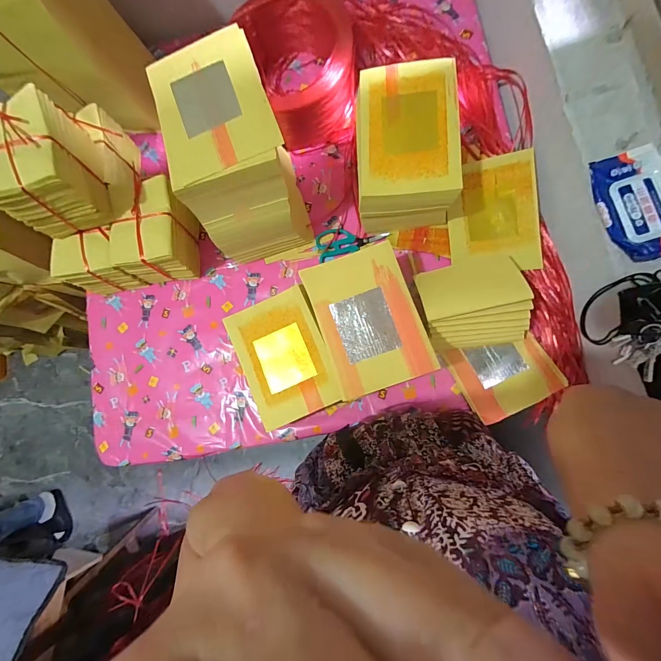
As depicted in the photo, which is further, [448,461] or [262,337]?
[262,337]

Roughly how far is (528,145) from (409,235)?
0.28 m

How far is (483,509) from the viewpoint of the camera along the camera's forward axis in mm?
241

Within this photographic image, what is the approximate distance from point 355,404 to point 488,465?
0.32 m

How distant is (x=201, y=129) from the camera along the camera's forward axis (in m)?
0.48

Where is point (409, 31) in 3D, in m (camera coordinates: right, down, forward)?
(0.171, -0.647, 0.695)

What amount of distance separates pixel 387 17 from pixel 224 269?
25.81 inches

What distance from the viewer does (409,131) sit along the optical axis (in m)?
0.53

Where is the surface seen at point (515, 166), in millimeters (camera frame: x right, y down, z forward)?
(354, -314, 616)

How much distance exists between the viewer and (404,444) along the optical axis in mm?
430

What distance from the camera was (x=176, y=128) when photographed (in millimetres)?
480

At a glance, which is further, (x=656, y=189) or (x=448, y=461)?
(x=656, y=189)

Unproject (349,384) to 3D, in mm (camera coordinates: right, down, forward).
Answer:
(31, 87, 519)

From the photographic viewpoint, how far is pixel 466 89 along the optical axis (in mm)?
667

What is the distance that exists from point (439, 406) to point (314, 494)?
0.968 feet

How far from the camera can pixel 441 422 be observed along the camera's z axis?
18.60 inches

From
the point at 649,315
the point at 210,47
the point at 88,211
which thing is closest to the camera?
the point at 649,315

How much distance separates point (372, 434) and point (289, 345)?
22.8 cm

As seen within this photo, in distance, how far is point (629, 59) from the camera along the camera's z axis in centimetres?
50.9

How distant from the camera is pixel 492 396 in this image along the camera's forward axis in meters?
0.60

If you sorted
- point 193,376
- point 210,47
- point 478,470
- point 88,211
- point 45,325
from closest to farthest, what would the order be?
point 478,470 < point 210,47 < point 88,211 < point 193,376 < point 45,325

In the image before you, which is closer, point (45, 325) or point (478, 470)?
point (478, 470)

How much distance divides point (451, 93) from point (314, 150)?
0.997ft
